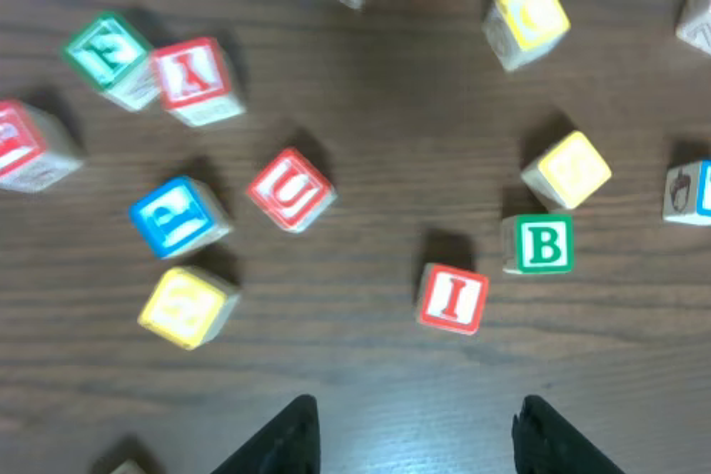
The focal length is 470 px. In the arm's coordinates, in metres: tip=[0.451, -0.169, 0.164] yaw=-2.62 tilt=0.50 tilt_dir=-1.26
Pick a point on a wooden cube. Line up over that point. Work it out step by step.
Wooden cube: at (19, 149)
Where the gripper would land: (378, 325)
Offset right in the image ≈ -0.172 m
Offset up in the image ≈ 0.085 m
Image right, in the arm's axes = (cos(yaw), sin(yaw)) = (cos(-2.62), sin(-2.62)) = (-0.867, -0.498)
Image up, in the arm's axes = (-sin(yaw), cos(yaw)) = (0.498, -0.867)
Move = offset right · image right + offset up · image up = -0.172 · (-0.867, -0.498) + 0.085 · (0.498, -0.867) = (0.191, 0.012) m
Target = tip + move = (0.451, -0.169) + (0.191, 0.012) = (0.642, -0.157) m
Distance to move = √(0.191² + 0.012²) = 0.191 m
Lined up to begin with (within 0.02 m)? 0.191 ≥ 0.02, so no
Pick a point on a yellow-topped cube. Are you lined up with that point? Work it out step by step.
Yellow-topped cube: at (568, 173)
Where the gripper would land: (378, 325)
Offset right in the image ≈ 0.094 m
Offset up in the image ≈ 0.082 m
Image right, in the arm's axes = (cos(yaw), sin(yaw)) = (cos(-2.62), sin(-2.62)) = (-0.867, -0.498)
Image up, in the arm's axes = (-sin(yaw), cos(yaw)) = (0.498, -0.867)
Move = offset right · image right + offset up · image up = 0.094 · (-0.867, -0.498) + 0.082 · (0.498, -0.867) = (-0.041, -0.118) m
Target = tip + move = (0.451, -0.169) + (-0.041, -0.118) = (0.410, -0.287) m
Distance to move = √((-0.041)² + (-0.118)²) = 0.125 m
Lined up (within 0.02 m)? 0.125 ≥ 0.02, so no
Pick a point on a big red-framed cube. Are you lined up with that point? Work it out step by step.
Big red-framed cube: at (190, 63)
Where the gripper would land: (378, 325)
Offset right in the image ≈ -0.094 m
Offset up in the image ≈ 0.129 m
Image right, in the arm's axes = (cos(yaw), sin(yaw)) = (cos(-2.62), sin(-2.62)) = (-0.867, -0.498)
Image up, in the arm's axes = (-sin(yaw), cos(yaw)) = (0.498, -0.867)
Move = offset right · image right + offset up · image up = -0.094 · (-0.867, -0.498) + 0.129 · (0.498, -0.867) = (0.146, -0.065) m
Target = tip + move = (0.451, -0.169) + (0.146, -0.065) = (0.597, -0.234) m
Distance to move = √(0.146² + (-0.065)²) = 0.160 m
Lined up (within 0.02 m)? 0.160 ≥ 0.02, so no
